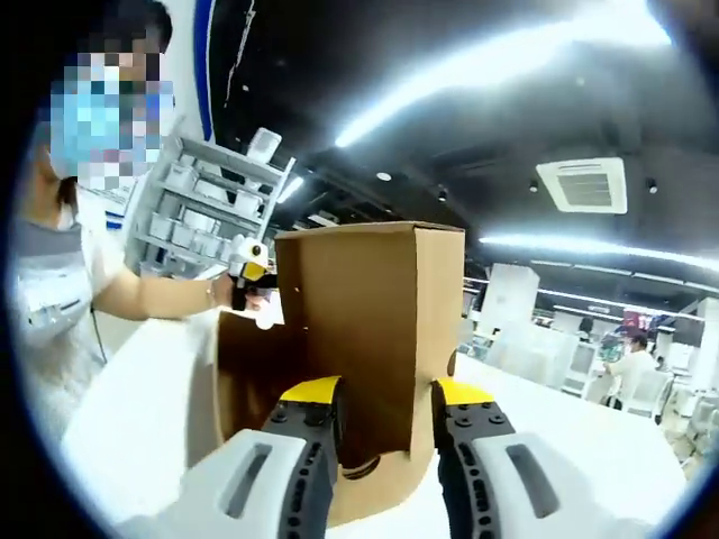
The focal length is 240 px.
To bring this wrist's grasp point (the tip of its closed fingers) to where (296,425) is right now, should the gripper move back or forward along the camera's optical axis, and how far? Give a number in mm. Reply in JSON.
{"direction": "back", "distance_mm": 63}

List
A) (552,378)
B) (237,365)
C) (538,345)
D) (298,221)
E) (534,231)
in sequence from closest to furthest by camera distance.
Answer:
(237,365)
(552,378)
(538,345)
(534,231)
(298,221)

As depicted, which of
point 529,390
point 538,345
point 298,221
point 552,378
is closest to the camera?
point 529,390

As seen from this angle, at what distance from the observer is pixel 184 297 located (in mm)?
341

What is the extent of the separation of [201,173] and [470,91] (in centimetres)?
369.8

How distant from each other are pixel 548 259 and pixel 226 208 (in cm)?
545.1

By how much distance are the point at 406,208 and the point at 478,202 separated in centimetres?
145.4

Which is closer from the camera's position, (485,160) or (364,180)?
(485,160)

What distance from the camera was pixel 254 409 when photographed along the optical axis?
0.222m

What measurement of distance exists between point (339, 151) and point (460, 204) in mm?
2007

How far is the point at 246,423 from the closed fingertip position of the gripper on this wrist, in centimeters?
19.7

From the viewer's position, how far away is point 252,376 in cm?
28.7

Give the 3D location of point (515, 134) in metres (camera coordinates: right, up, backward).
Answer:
(1.280, 1.321, -1.657)

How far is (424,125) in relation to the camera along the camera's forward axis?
6.832 feet

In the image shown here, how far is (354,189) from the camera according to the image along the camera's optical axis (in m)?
4.051

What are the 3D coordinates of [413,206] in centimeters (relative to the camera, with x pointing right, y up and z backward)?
(63.2, 123.1, -408.7)

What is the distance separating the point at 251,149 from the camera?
2.080 metres

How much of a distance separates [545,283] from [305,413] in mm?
6396

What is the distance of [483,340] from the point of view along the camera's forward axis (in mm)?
3316

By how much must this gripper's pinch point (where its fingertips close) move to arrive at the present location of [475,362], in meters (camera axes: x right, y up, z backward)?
(0.439, -0.352, -0.853)

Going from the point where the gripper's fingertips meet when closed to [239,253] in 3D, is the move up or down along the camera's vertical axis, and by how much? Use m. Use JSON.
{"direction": "up", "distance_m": 0.097}

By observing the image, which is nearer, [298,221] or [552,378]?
[552,378]

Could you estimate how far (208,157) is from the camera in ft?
6.663

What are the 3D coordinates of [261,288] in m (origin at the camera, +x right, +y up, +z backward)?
(-0.213, -0.024, -0.391)

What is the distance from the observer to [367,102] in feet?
6.497

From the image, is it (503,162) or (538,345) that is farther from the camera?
(503,162)

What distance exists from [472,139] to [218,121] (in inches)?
135.07
